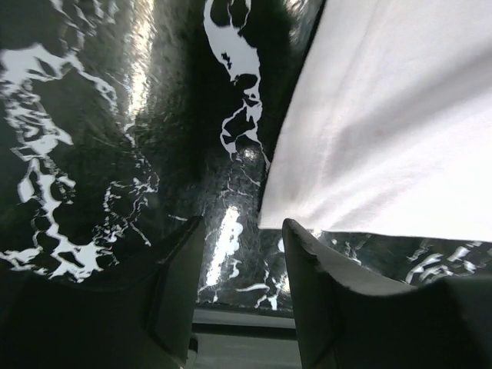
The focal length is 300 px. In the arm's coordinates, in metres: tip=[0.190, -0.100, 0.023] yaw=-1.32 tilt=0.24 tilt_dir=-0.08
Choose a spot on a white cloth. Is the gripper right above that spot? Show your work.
White cloth: pixel (383, 151)
Where the gripper would land: (240, 200)
Error right in the picture: about 0.072 m
Error up in the picture: about 0.029 m
Picture right, in the arm's axes = (cos(yaw), sin(yaw)) = (cos(-1.32), sin(-1.32)) = (0.248, -0.969)
Picture up, in the arm's axes = (-sin(yaw), cos(yaw)) = (0.969, 0.248)
Move = error right * picture right + error up * picture up = 0.072 * (0.248, -0.969) + 0.029 * (0.969, 0.248) = (0.046, -0.063) m
New position = tip + move = (0.190, -0.100) + (0.046, -0.063) = (0.236, -0.163) m
Length of the move = sqrt(0.046^2 + (-0.063)^2) = 0.078 m
Lined up (within 0.02 m)? 0.078 >= 0.02, so no
